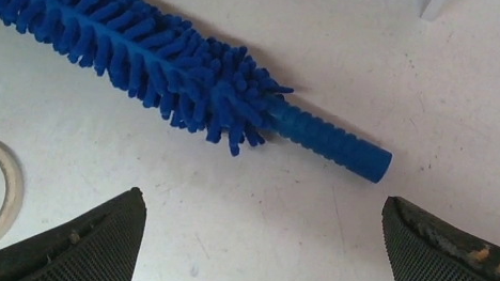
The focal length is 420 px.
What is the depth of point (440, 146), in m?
0.323
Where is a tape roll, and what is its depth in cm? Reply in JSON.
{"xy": [14, 194], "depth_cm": 31.8}
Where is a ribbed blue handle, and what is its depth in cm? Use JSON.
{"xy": [356, 154], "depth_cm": 29.0}
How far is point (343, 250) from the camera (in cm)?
30.6
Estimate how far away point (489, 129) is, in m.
0.325
